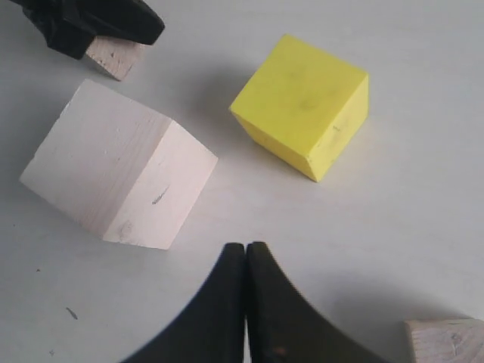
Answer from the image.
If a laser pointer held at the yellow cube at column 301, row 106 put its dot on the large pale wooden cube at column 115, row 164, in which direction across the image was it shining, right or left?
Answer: left
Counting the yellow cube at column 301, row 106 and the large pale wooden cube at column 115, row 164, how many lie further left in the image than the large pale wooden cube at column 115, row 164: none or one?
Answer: none
